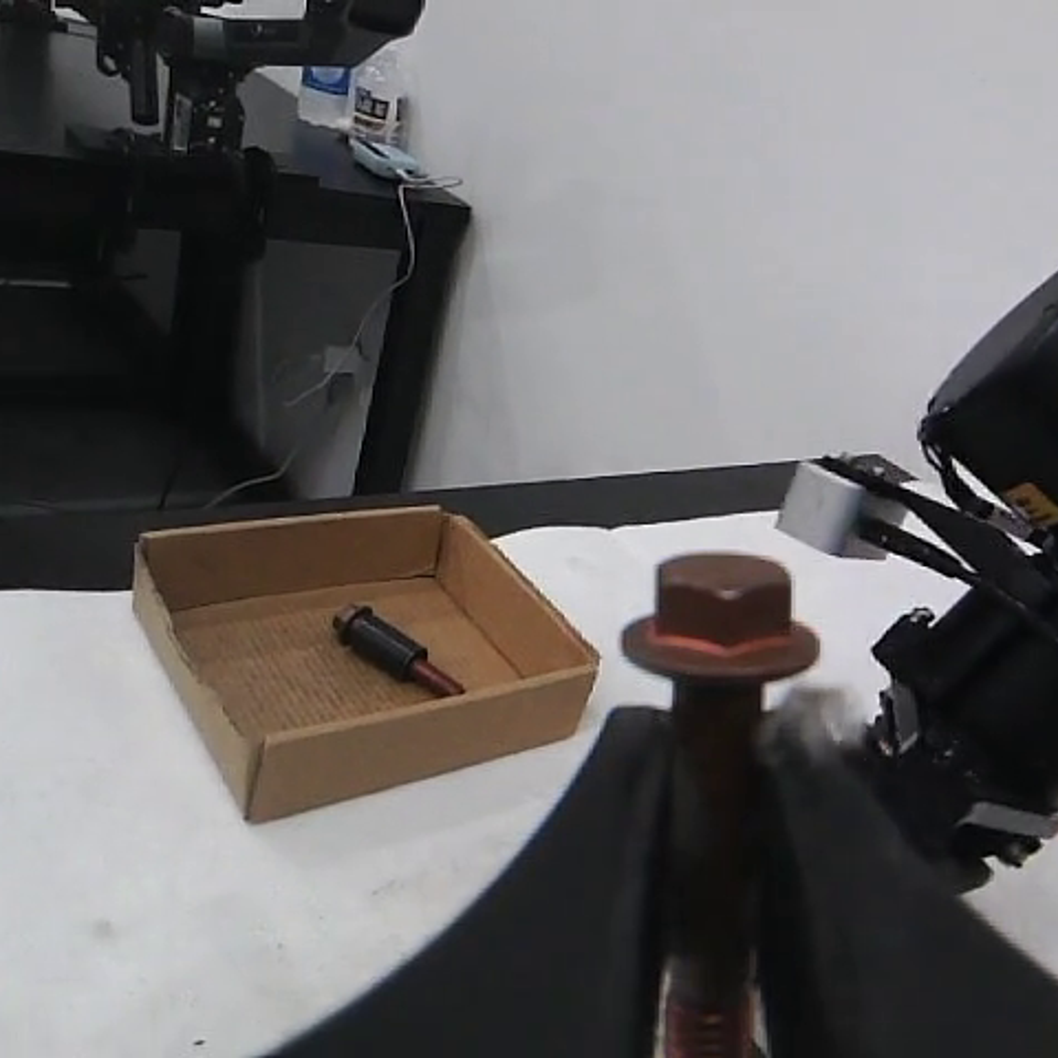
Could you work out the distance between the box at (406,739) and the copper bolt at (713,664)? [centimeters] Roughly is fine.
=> About 37 centimeters, straight-line.
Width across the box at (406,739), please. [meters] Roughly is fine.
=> Around 0.17 meters across.
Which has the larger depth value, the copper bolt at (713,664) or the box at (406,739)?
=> My answer is the box.
